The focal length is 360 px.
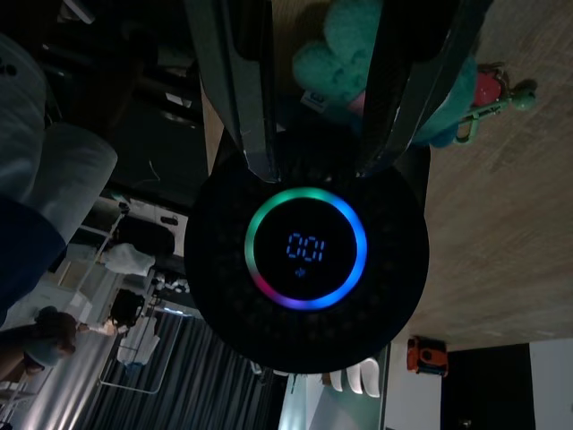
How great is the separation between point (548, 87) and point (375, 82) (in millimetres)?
218

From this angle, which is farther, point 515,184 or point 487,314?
point 487,314

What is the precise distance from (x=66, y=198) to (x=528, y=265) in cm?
84.4

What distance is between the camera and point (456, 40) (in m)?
0.061

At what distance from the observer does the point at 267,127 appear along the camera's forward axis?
0.078 metres

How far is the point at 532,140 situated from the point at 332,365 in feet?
0.828

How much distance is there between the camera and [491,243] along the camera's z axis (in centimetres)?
43.8

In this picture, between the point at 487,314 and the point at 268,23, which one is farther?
the point at 487,314

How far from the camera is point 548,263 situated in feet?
1.505

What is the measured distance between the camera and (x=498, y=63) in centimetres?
22.3

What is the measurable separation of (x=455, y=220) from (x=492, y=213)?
40 mm

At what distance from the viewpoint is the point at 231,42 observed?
61 millimetres

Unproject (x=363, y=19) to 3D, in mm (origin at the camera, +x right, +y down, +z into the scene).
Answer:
(40, -102, 181)

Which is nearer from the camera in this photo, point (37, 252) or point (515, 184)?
point (515, 184)

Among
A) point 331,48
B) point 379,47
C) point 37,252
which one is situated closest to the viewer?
point 379,47

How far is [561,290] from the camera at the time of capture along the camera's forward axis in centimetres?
53.1

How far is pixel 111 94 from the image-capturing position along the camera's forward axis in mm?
925

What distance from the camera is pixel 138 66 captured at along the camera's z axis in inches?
40.04

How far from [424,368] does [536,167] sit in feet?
2.603

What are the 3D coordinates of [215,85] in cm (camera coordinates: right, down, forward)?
(-1.4, -2.6, 6.9)

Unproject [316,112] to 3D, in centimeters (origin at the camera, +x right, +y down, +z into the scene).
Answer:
(2.2, -7.5, 25.1)

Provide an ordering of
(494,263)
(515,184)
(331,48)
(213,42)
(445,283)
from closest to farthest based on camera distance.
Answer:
(213,42)
(331,48)
(515,184)
(494,263)
(445,283)

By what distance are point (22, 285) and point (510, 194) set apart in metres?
0.849
